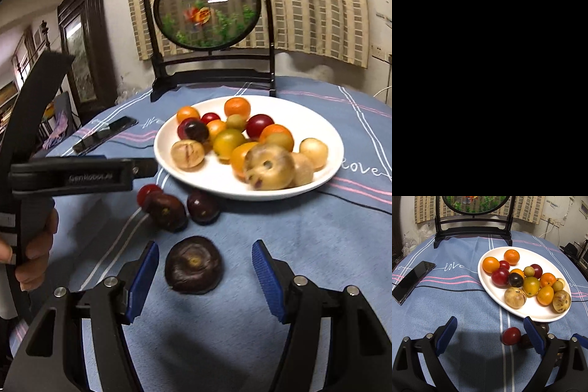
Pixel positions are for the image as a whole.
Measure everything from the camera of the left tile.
Q1. Give the depth of the flat dark fruit located at (193, 264) relative to the camera.
[a] 2.9 inches [b] 1.6 inches [c] 5.2 inches
A1. [c] 5.2 inches

Q2. Which has more distance from the camera: the spot at pixel (267, 81) or the spot at pixel (332, 299)?
[a] the spot at pixel (332, 299) [b] the spot at pixel (267, 81)
A2. [b] the spot at pixel (267, 81)

Q3. whats closer to the camera the spot at pixel (235, 242) or the spot at pixel (97, 81)
[a] the spot at pixel (97, 81) [b] the spot at pixel (235, 242)
A3. [b] the spot at pixel (235, 242)

